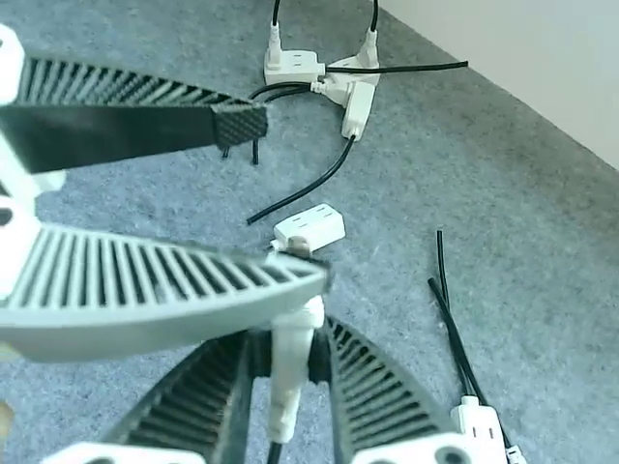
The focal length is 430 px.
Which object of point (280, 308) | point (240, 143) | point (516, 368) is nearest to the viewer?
point (280, 308)

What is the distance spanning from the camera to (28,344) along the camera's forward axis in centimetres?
7.8

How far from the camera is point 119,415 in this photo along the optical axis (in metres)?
0.273

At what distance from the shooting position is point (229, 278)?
95mm

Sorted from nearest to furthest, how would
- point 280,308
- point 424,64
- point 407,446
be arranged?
point 407,446 < point 280,308 < point 424,64

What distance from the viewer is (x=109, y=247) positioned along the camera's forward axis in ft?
0.309

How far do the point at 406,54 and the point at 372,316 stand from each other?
0.312m

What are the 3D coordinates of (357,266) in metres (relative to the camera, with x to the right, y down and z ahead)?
(0.030, 0.027, 0.351)

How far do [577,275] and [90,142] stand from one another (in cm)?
39.9

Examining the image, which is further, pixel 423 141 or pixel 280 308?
pixel 423 141

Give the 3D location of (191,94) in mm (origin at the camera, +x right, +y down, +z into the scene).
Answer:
(-40, -43, 135)

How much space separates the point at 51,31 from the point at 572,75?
19.63 inches

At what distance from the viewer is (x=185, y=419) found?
3.28 inches

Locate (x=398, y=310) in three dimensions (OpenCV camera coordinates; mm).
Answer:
(61, 61, 340)

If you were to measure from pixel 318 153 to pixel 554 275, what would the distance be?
23.5cm

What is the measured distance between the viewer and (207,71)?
0.422 metres

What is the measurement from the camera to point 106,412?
0.272 meters

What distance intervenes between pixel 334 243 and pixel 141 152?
0.231m

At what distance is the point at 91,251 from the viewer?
0.302 ft

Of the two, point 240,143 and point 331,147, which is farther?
point 331,147

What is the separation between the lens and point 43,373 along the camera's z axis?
0.275 metres

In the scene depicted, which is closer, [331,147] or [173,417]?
[173,417]

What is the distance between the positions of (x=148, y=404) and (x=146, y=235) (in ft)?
0.875
